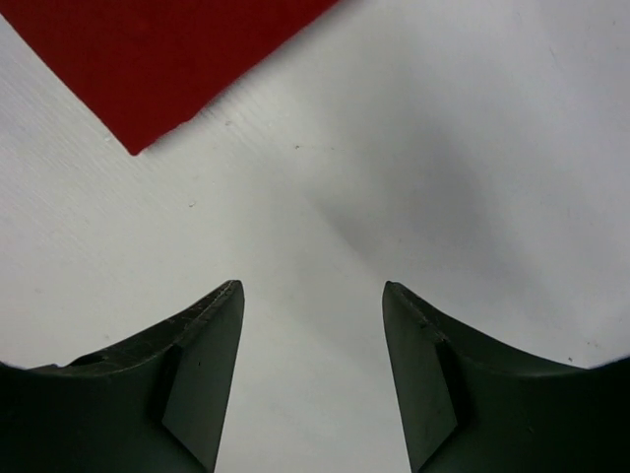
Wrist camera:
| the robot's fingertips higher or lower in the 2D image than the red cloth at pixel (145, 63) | Lower. |
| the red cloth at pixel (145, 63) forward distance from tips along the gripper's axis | 0.09 m. |
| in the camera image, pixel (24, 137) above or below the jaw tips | Above. |
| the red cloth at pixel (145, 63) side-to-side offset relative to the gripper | 0.08 m to the left. |
